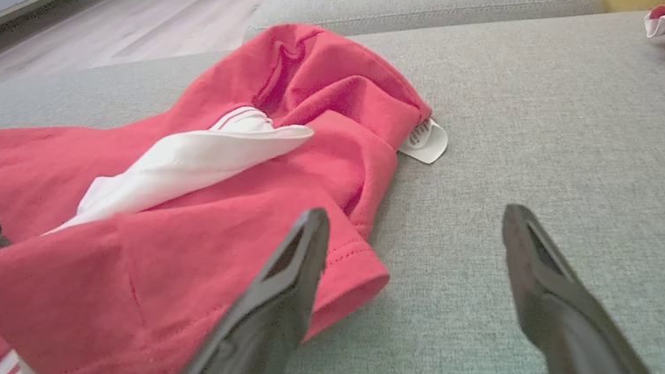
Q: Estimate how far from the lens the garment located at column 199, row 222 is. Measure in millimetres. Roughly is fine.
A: 166 millimetres
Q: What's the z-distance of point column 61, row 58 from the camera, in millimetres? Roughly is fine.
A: 1975 millimetres
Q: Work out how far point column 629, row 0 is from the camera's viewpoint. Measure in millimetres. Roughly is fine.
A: 521 millimetres
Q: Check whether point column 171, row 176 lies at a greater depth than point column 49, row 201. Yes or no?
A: No
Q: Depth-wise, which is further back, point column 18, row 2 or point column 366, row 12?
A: Point column 18, row 2
